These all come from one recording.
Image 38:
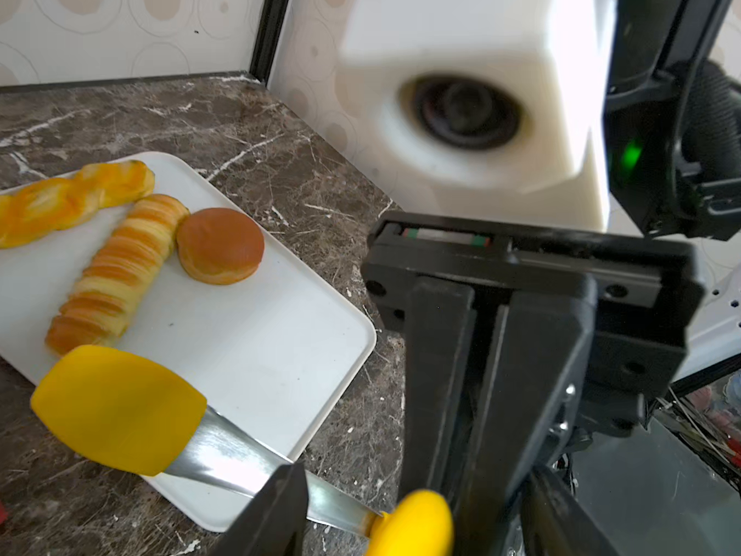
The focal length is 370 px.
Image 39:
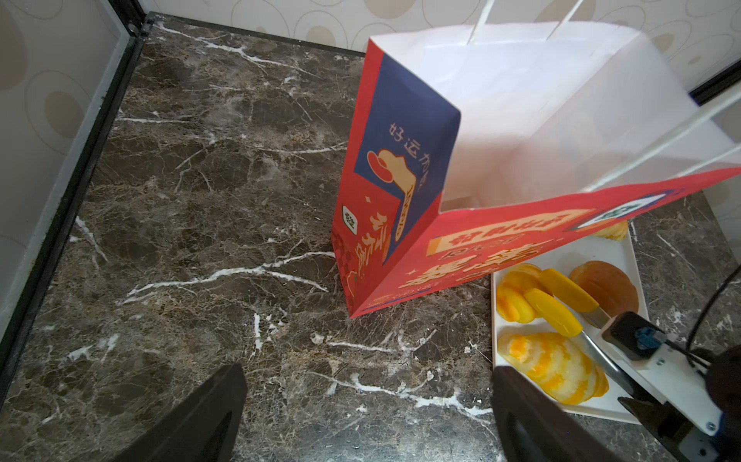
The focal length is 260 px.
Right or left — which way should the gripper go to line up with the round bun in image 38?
Left
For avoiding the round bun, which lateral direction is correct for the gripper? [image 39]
Left
